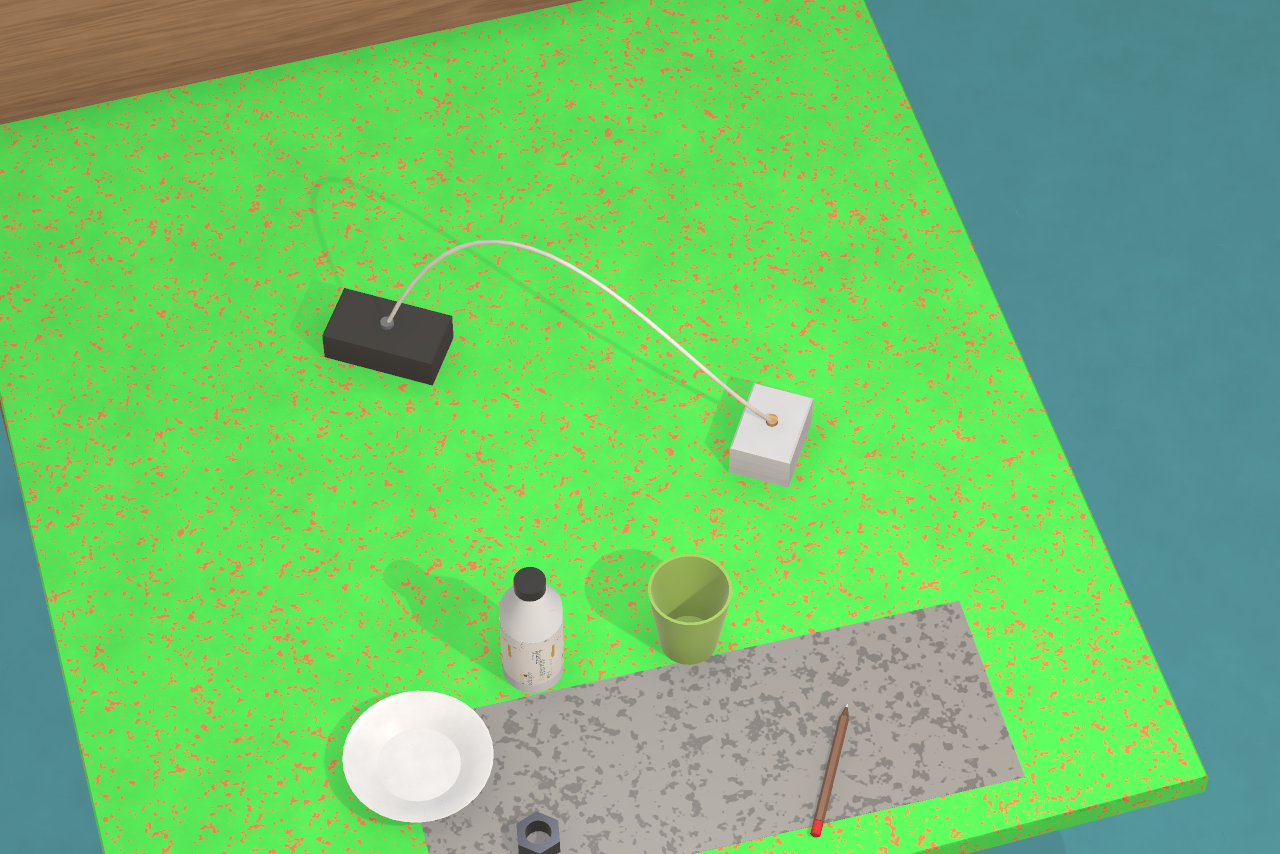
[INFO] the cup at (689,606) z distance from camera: 328 cm
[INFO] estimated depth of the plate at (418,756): 320 cm
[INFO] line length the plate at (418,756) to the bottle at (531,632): 17 cm
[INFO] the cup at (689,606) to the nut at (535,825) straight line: 28 cm
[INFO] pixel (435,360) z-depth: 344 cm
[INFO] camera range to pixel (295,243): 356 cm
